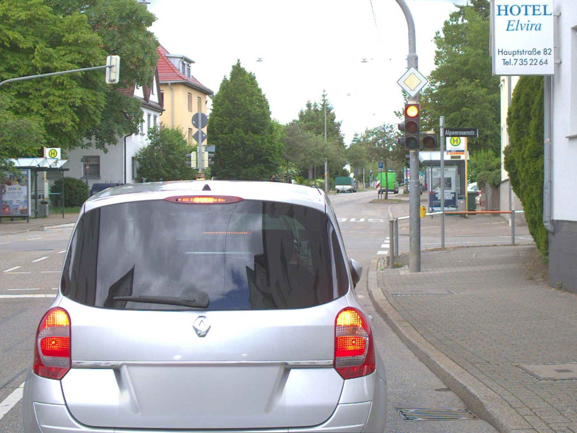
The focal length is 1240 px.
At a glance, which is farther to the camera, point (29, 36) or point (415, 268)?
point (29, 36)

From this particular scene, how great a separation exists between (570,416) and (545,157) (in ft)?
32.6

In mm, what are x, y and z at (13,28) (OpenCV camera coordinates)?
(-13933, -9455, 62337)

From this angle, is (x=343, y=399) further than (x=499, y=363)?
No

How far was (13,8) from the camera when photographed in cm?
6253

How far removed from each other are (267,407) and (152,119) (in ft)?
234

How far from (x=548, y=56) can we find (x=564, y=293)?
10.4ft

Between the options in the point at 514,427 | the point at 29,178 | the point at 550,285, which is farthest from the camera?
the point at 29,178

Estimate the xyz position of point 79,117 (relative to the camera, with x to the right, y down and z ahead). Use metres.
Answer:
(-10.55, -4.99, 62.34)

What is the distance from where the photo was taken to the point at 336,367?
5066 mm

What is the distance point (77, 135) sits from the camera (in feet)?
211

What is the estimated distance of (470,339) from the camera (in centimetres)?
1211

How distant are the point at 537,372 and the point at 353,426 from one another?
187 inches

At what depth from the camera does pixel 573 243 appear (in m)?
16.5

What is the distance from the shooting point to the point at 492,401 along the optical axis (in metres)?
8.51

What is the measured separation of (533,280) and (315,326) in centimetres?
1395

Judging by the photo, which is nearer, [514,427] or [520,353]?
[514,427]

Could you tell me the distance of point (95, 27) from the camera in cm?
6461

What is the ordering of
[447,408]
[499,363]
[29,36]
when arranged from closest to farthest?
[447,408]
[499,363]
[29,36]

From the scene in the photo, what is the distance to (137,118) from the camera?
3003 inches

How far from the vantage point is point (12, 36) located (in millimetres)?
62211

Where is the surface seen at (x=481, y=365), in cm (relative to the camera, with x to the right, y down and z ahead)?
(158, 121, 1016)

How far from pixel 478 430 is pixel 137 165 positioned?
2854 inches
